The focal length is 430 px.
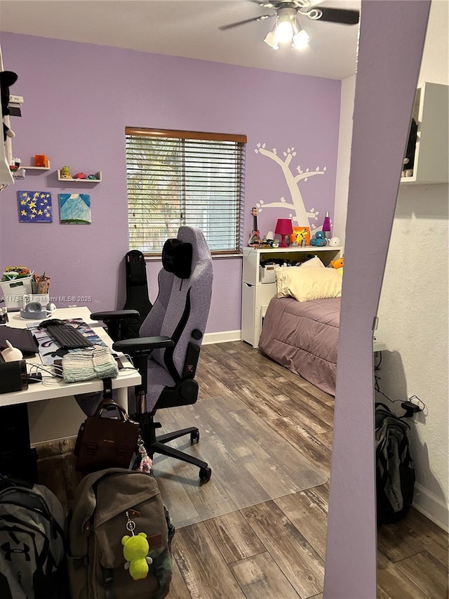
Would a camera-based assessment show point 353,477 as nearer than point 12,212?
Yes

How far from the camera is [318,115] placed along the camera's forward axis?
4.51 m

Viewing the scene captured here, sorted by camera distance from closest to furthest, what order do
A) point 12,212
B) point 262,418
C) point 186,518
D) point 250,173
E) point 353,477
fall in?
point 353,477 < point 186,518 < point 262,418 < point 12,212 < point 250,173

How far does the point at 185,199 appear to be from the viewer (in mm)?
4211

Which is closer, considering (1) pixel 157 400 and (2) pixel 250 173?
(1) pixel 157 400

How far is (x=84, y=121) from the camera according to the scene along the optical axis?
3652 mm

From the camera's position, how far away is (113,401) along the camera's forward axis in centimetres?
157

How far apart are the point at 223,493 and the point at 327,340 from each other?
162cm

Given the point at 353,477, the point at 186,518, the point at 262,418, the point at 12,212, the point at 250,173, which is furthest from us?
the point at 250,173

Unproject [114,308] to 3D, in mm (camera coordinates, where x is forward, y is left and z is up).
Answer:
(4043, 1035, -86)

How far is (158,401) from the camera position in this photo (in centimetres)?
198

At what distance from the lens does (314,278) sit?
161 inches

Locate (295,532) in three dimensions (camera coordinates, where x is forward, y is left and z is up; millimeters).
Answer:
(1859, -309, -1010)

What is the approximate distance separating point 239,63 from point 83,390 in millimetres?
3622

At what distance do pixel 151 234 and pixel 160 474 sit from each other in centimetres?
248

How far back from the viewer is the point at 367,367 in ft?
3.39

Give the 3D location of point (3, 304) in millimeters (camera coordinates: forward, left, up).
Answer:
(2709, 1394, -31)

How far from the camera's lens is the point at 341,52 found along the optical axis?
3670 mm

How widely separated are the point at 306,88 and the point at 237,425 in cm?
347

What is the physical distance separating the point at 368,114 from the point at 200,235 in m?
1.24

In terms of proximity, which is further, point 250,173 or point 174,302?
point 250,173

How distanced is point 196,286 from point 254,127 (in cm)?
283

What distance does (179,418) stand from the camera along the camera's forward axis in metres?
2.86
